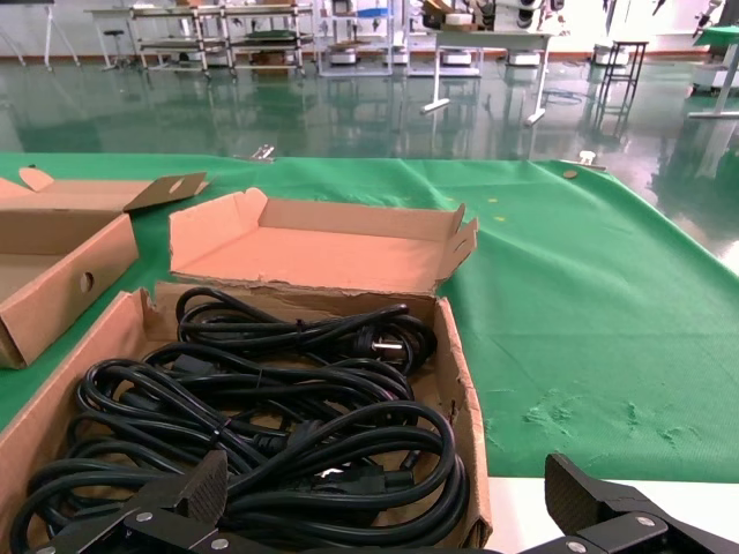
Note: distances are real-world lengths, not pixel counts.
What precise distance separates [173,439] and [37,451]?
0.072 meters

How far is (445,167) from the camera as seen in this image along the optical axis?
68.7cm

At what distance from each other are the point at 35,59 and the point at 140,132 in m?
2.967

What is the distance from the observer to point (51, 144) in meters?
2.957

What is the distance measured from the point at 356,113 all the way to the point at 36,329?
3.358m

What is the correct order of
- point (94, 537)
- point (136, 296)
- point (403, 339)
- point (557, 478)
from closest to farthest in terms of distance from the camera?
point (94, 537) < point (557, 478) < point (403, 339) < point (136, 296)

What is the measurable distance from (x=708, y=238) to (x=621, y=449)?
2.028 meters

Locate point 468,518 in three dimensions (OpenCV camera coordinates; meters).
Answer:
(0.046, 0.114, 0.214)

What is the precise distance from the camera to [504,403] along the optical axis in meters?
0.312

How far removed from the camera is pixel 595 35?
13.973ft

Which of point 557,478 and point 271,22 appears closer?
point 557,478

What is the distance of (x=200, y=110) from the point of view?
3.603 meters

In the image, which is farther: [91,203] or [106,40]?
[106,40]

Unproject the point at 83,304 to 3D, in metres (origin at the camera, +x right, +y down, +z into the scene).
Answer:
(-0.255, 0.022, 0.396)

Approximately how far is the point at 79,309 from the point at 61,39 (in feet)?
19.563

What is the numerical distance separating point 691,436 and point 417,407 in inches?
7.14

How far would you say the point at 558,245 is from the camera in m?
0.492

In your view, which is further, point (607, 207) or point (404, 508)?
point (607, 207)

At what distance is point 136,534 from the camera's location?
9.5 centimetres

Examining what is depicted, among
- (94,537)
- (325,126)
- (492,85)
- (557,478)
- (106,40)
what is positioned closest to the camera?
(94,537)

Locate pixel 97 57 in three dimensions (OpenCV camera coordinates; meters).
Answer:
(-2.978, -2.416, 4.854)

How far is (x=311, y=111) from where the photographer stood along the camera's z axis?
3510 mm

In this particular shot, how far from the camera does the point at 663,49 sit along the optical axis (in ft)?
14.842
